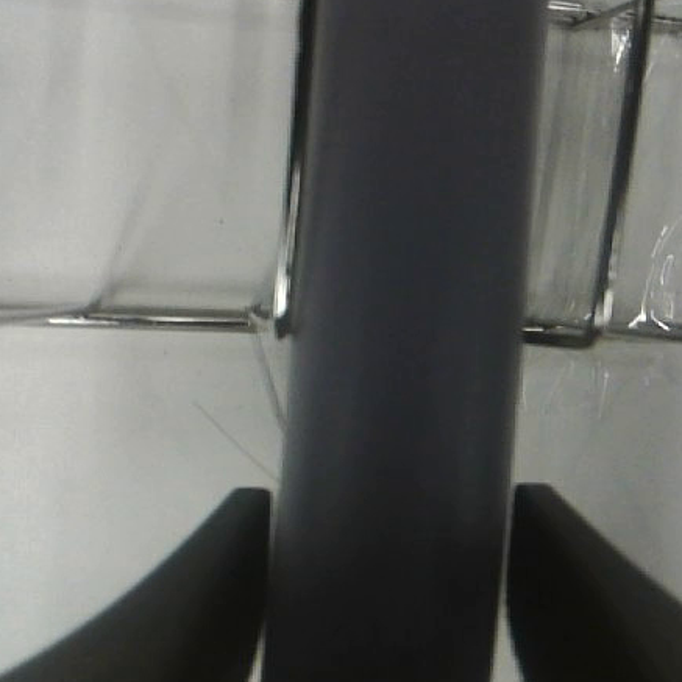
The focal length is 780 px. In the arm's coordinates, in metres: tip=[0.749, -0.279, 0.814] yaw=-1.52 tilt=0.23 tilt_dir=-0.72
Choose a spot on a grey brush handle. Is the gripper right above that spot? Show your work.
Grey brush handle: pixel (403, 306)
Spot straight below the gripper: (332, 402)
Offset right in the picture ≈ -0.003 m
Offset up in the picture ≈ 0.040 m
Picture right, in the arm's axes = (cos(yaw), sin(yaw)) = (cos(-1.52), sin(-1.52)) = (0.051, -0.999)
Picture up, in the arm's axes = (-sin(yaw), cos(yaw)) = (0.999, 0.051)
Move = offset right * picture right + offset up * picture up = -0.003 * (0.051, -0.999) + 0.040 * (0.999, 0.051) = (0.040, 0.005) m
New position = tip + move = (0.749, -0.279) + (0.040, 0.005) = (0.789, -0.274) m
Distance to move = sqrt(0.040^2 + 0.005^2) = 0.040 m
Lined up (within 0.02 m)? 0.040 >= 0.02, so no
